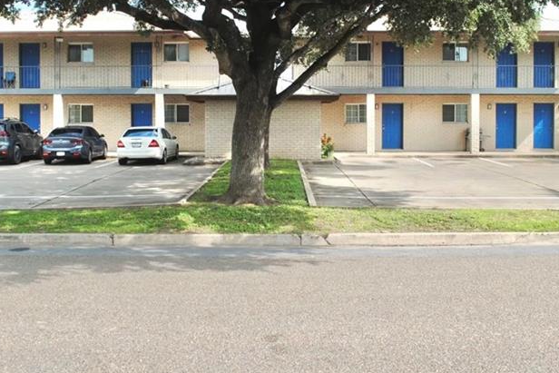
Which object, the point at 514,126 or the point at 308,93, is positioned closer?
the point at 308,93

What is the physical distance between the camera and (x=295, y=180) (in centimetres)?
1671

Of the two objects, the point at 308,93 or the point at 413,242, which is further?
the point at 308,93

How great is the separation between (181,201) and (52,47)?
20.8 metres

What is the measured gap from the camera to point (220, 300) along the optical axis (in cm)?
609

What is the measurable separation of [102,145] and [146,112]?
14.9 ft

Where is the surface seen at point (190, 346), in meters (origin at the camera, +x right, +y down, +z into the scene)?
(-0.69, 1.22, 4.82)

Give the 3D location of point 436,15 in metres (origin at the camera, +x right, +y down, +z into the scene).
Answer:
(3.73, -4.07, 14.34)

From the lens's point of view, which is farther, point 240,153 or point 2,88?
point 2,88

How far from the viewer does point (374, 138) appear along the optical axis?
28625 mm

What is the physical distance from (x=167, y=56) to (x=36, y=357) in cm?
2653

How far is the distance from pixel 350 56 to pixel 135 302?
25011mm

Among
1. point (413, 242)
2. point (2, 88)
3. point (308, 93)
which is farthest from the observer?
point (2, 88)

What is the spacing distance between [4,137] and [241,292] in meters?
20.6

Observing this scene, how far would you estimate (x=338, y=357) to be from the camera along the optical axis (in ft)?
15.1

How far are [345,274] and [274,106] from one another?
22.0 feet

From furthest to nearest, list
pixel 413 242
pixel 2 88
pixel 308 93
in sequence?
pixel 2 88 > pixel 308 93 > pixel 413 242

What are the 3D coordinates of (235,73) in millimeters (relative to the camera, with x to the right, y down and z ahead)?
(-872, -2231, 11974)

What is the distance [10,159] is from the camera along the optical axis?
79.6 feet

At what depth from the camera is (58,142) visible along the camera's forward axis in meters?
24.1

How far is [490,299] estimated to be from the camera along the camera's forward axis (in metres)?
6.15

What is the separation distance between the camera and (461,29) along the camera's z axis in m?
15.3

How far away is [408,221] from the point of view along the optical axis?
1014cm
